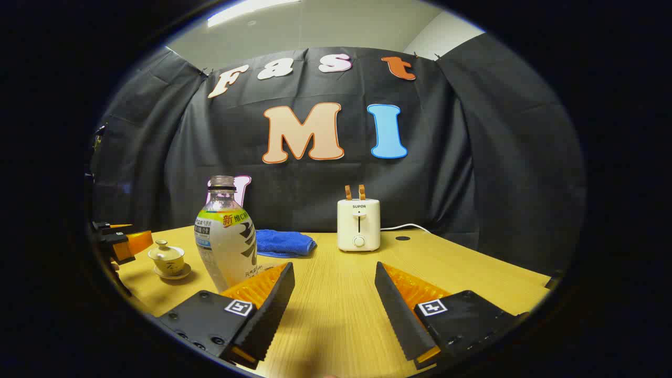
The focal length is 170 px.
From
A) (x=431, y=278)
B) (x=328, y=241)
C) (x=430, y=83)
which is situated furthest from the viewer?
(x=430, y=83)

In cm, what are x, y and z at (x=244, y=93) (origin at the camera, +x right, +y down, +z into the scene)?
(-56.2, -69.2, 73.4)

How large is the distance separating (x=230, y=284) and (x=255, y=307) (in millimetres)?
93

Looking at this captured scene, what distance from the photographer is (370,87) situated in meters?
0.705

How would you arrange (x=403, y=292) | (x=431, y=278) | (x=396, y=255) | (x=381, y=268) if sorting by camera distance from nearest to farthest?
(x=403, y=292) → (x=381, y=268) → (x=431, y=278) → (x=396, y=255)

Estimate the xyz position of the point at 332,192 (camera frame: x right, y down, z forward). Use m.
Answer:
(-0.015, -0.003, 0.749)

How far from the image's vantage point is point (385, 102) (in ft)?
2.315

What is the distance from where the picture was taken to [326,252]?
1.553 feet

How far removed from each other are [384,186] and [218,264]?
0.706 metres

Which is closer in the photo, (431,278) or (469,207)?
(431,278)

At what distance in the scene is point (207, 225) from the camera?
0.392 feet

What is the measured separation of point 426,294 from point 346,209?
388 mm

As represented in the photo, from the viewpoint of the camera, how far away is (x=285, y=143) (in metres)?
0.714

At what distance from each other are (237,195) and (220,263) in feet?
2.433

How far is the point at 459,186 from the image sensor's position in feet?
2.169

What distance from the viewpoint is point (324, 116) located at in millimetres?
704

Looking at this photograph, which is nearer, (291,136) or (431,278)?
(431,278)

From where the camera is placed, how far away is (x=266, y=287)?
0.094 metres

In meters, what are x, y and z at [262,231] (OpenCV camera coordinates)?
(-0.279, 0.165, 0.572)

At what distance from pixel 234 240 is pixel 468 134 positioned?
3.342ft

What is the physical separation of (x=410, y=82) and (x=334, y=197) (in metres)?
0.883

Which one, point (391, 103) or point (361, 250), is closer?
point (361, 250)

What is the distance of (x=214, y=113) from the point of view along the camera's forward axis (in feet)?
2.490
